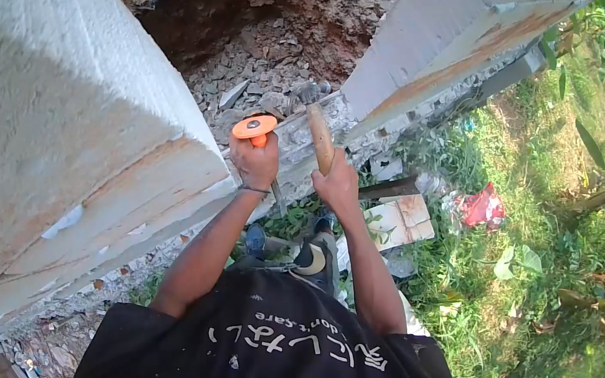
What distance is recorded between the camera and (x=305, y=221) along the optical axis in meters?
1.423

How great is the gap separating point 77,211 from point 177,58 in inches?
32.10

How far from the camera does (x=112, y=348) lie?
0.550ft

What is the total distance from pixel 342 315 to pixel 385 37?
15.44 inches

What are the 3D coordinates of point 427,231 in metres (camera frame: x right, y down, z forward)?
(0.689, 0.231, 1.327)

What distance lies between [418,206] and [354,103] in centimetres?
109.9

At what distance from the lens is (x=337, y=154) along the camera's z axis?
49.0 cm

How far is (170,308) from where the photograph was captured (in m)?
0.278

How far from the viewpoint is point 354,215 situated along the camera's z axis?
18.00 inches

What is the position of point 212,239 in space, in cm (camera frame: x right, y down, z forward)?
(-13.8, 7.8, 38.7)

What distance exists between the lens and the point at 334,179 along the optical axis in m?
0.475

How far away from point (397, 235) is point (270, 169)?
111.6cm

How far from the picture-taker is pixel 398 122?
2.094ft

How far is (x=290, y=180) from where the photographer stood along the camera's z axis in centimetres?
60.8

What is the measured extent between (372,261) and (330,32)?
600mm

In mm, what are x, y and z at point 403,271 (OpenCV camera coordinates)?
(576, 456, 1364)

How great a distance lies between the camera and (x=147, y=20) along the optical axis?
51.5 centimetres

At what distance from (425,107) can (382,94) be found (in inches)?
14.01
